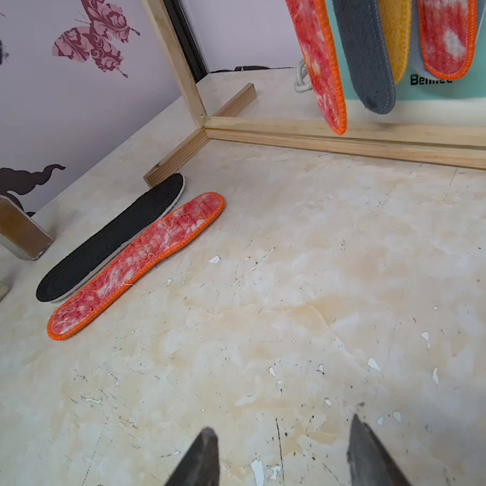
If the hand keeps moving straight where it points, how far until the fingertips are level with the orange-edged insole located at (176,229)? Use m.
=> 0.309 m
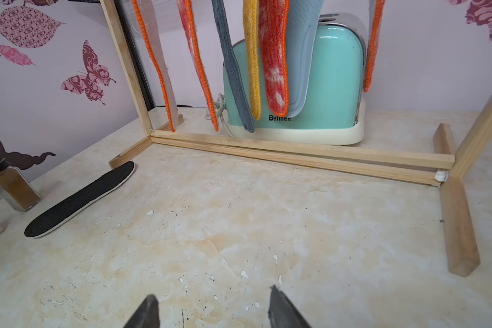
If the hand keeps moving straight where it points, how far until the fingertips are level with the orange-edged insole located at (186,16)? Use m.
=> 0.294 m
